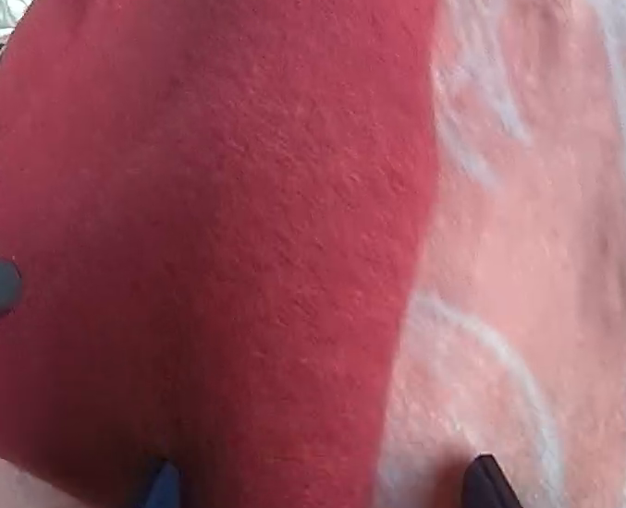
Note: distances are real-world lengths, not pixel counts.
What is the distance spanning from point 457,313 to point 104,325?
0.320 feet

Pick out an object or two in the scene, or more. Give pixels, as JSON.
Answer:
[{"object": "garment", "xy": [225, 139]}]

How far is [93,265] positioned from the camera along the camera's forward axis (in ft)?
0.540

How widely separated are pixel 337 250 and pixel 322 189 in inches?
0.53

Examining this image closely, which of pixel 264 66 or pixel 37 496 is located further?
pixel 37 496

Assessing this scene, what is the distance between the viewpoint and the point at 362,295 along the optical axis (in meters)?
0.115

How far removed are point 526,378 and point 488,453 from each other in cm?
1.9

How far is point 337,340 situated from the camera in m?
0.113

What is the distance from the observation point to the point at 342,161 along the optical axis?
121mm

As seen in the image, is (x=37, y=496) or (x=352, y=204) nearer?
(x=352, y=204)

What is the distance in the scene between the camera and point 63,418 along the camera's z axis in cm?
16.5

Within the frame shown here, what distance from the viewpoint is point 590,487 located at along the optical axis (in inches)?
3.95

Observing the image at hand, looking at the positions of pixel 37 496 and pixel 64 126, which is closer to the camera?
pixel 64 126

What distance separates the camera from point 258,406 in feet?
0.370

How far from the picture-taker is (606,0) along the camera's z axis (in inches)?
5.37

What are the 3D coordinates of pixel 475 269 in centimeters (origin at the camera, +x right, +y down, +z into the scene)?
(4.0, 0.3, 13.7)

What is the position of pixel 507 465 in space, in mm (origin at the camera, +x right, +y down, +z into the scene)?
(43, 46, 114)
